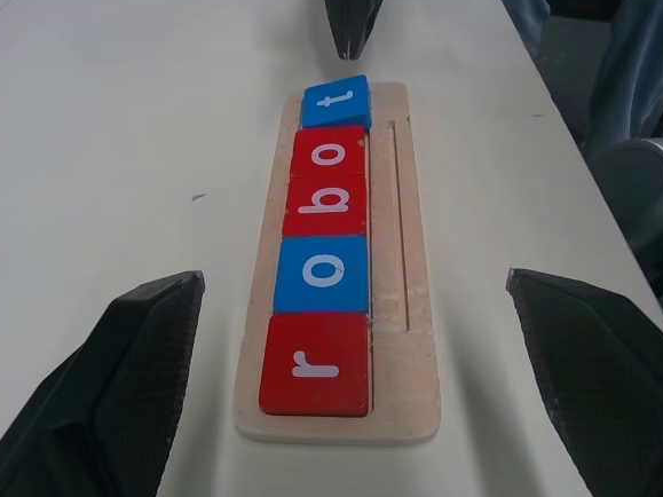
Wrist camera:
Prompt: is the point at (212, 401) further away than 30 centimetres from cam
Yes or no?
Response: no

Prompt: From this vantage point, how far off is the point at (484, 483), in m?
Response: 0.117 metres

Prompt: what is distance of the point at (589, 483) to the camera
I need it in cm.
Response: 7.6 centimetres

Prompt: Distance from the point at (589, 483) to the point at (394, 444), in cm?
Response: 5.4 centimetres

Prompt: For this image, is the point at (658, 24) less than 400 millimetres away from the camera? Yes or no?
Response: no

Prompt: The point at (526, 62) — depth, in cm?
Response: 23.9 centimetres

